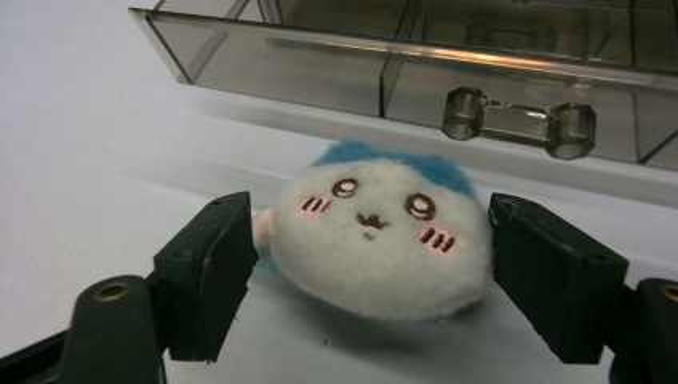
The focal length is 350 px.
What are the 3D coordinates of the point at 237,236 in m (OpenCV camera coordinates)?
(-0.023, 0.010, 0.080)

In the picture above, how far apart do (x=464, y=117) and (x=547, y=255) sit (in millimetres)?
37

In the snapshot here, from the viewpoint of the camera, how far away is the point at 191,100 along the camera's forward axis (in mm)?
173

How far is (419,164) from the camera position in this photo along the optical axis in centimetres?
9.1

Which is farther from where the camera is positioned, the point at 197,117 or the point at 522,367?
the point at 197,117

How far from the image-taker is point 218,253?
0.070 meters

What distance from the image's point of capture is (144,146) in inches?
6.28

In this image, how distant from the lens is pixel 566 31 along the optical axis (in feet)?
0.418

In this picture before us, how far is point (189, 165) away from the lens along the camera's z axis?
151 millimetres

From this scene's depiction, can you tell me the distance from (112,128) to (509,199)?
17.6 cm

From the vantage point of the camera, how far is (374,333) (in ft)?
0.351

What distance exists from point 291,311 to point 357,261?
39 mm

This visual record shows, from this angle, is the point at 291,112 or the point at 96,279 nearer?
the point at 96,279

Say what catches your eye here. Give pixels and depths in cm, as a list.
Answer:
- drawer box (446,72): 8.6 cm
- plush toy (376,240): 8.8 cm

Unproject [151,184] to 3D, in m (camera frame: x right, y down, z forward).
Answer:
(-0.079, -0.003, 0.147)

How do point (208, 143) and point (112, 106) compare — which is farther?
point (112, 106)

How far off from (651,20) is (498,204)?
0.093 metres

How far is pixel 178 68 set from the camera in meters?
0.122
